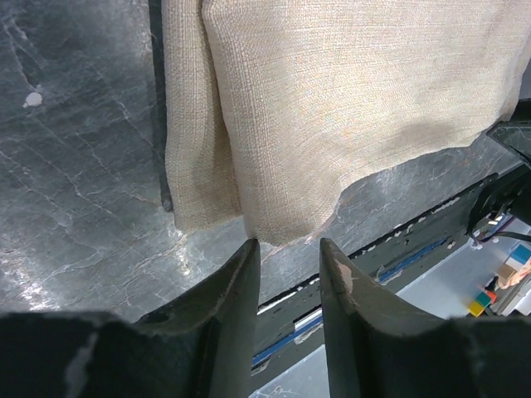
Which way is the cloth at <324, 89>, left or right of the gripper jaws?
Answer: right
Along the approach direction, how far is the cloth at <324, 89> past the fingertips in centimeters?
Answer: 5.0
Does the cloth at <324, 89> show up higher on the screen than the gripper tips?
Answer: yes
